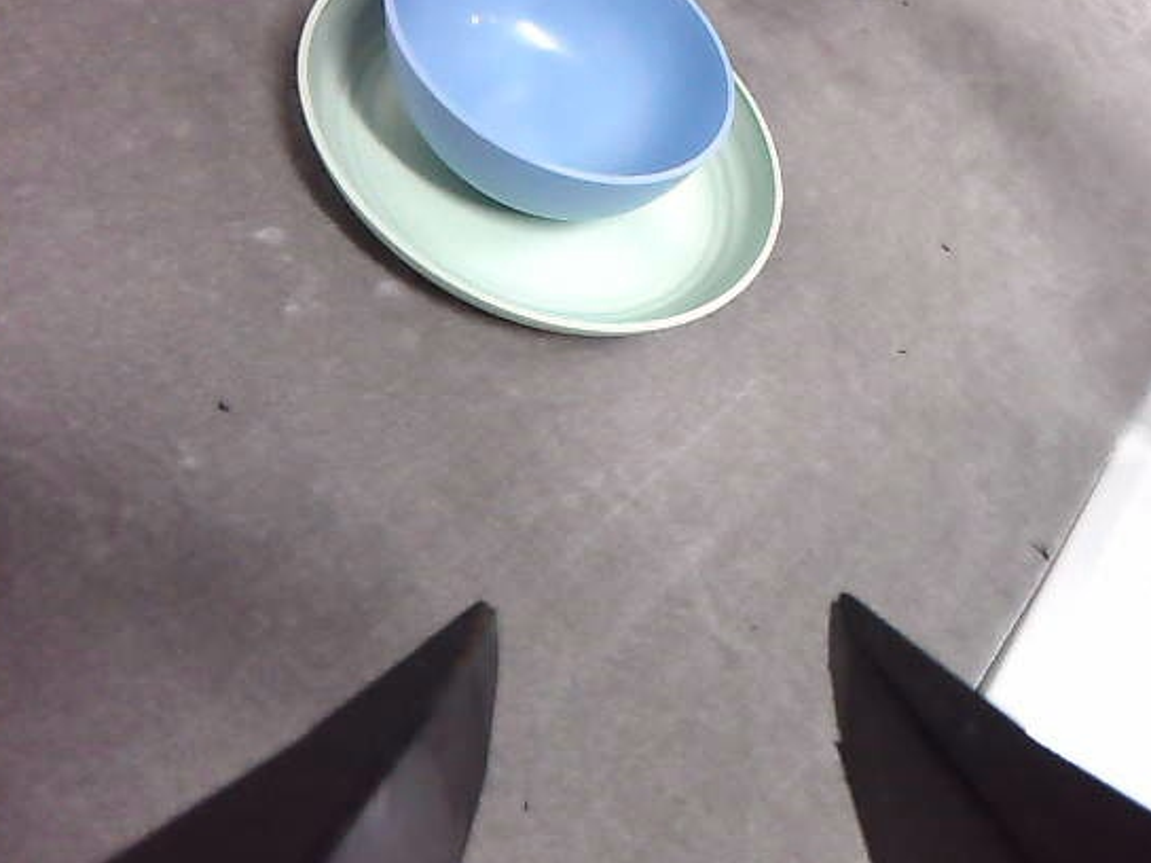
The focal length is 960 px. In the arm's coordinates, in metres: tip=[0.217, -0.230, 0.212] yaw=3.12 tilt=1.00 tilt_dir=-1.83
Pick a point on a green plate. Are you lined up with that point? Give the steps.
Green plate: at (654, 267)
Going straight down, the gripper lands at: (437, 861)
Offset right in the picture ≈ 0.057 m
Offset up in the picture ≈ 0.224 m
Picture right, in the arm's axes = (cos(yaw), sin(yaw)) = (cos(3.12), sin(3.12)) = (-1.000, 0.022)
Picture up, in the arm's axes = (-sin(yaw), cos(yaw)) = (-0.022, -1.000)
Move = offset right × picture right + offset up × picture up = 0.057 × (-1.000, 0.022) + 0.224 × (-0.022, -1.000) = (-0.062, -0.223) m
New position = tip + move = (0.217, -0.230) + (-0.062, -0.223) = (0.155, -0.453) m
Distance to move = √((-0.062)² + (-0.223)²) = 0.231 m
Lined up (within 0.02 m)? 0.231 ≥ 0.02, so no
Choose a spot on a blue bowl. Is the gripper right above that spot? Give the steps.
Blue bowl: at (559, 68)
Going straight down, the gripper lands at: (437, 861)
Offset right in the picture ≈ 0.007 m
Offset up in the picture ≈ 0.312 m
Picture right, in the arm's axes = (cos(yaw), sin(yaw)) = (cos(3.12), sin(3.12)) = (-1.000, 0.022)
Picture up, in the arm's axes = (-sin(yaw), cos(yaw)) = (-0.022, -1.000)
Move = offset right × picture right + offset up × picture up = 0.007 × (-1.000, 0.022) + 0.312 × (-0.022, -1.000) = (-0.014, -0.312) m
New position = tip + move = (0.217, -0.230) + (-0.014, -0.312) = (0.203, -0.542) m
Distance to move = √((-0.014)² + (-0.312)²) = 0.312 m
Lined up (within 0.02 m)? 0.312 ≥ 0.02, so no
